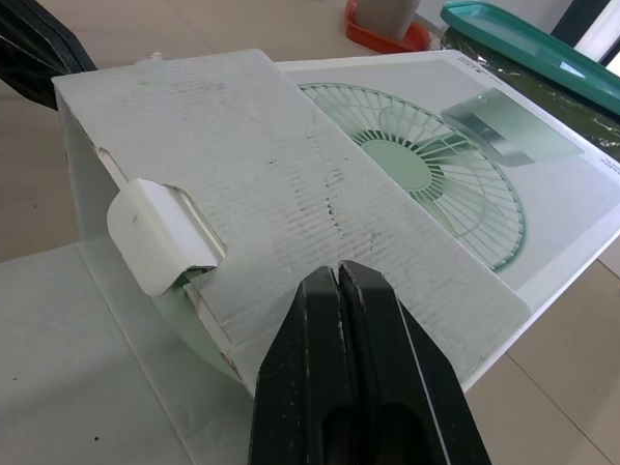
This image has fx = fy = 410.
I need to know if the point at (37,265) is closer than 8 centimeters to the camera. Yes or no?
No.

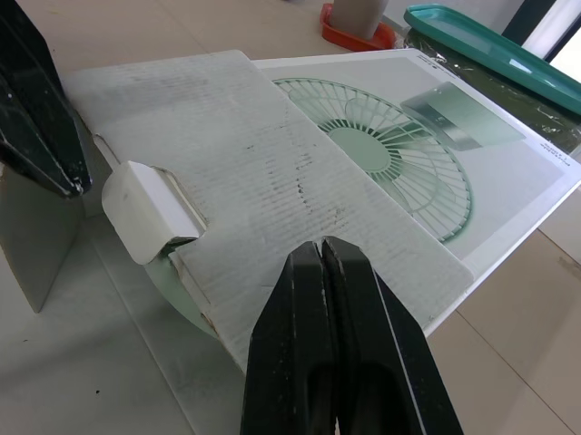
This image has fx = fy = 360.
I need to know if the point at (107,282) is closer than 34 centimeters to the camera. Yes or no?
Yes.

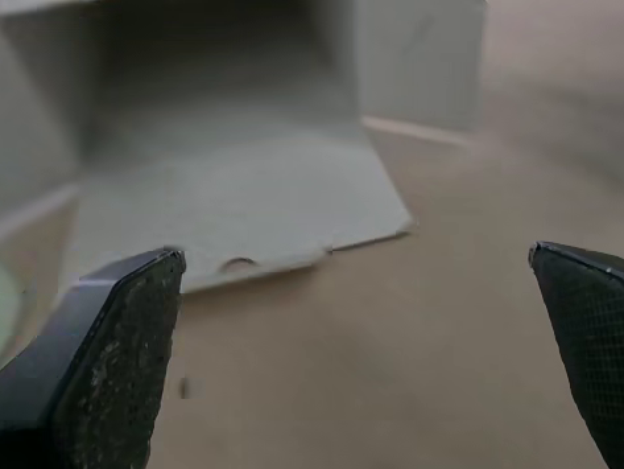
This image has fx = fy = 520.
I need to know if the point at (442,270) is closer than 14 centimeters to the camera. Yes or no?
No.

